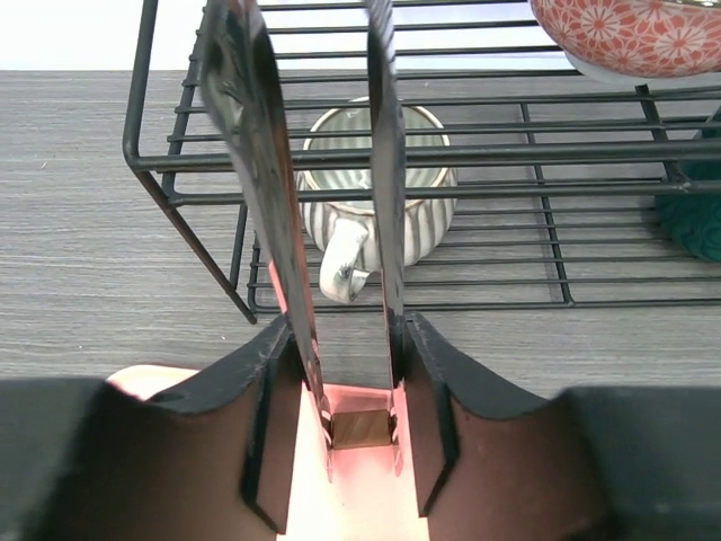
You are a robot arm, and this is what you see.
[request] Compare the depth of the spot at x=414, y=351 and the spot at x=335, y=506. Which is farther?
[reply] the spot at x=335, y=506
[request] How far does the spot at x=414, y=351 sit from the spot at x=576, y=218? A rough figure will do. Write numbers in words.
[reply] twenty-seven centimetres
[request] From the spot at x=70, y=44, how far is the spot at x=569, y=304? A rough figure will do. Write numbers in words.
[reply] fifty-two centimetres
